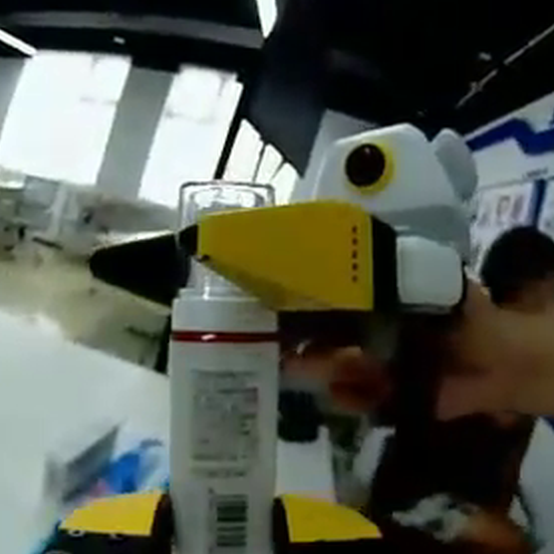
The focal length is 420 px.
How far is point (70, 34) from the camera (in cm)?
421.5
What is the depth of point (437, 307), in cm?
11.7
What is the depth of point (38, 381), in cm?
64.5
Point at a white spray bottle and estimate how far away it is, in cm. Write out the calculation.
Location: (226, 359)
Endpoints: (172, 434), (276, 434)
Apparent size = 276 - 172 = 104 px
Actual size ≈ 2.5 cm
Depth = focal length * actual size / apparent size = 420 * 2.5 / 104 = 10.1 cm
